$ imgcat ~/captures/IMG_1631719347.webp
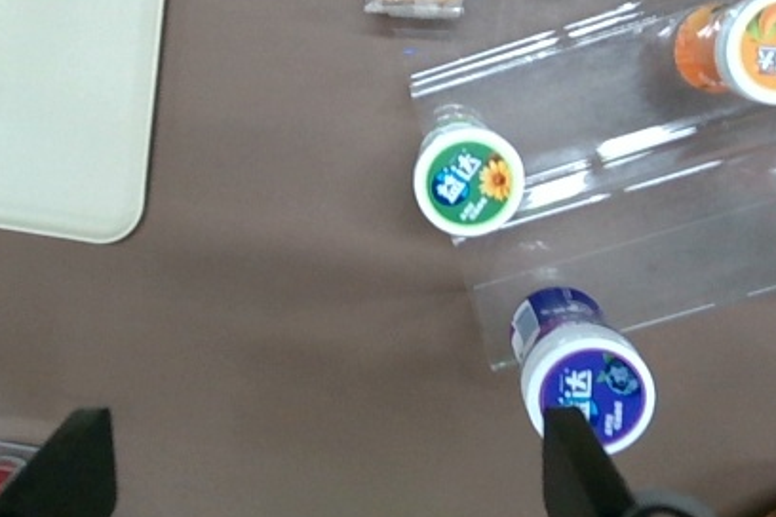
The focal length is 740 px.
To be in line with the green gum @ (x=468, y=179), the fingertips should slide 5 cm right.
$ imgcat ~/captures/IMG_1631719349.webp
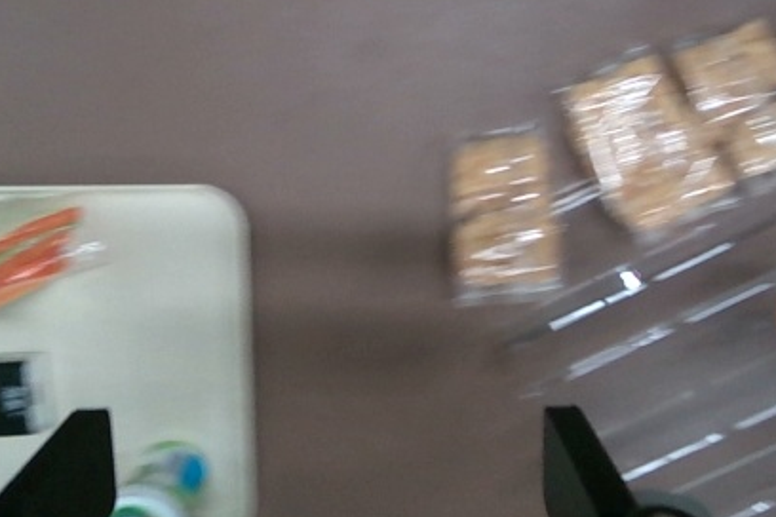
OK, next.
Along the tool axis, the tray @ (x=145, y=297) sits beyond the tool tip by 36 cm.
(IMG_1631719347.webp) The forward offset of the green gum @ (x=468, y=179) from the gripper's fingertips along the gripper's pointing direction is 21 cm.
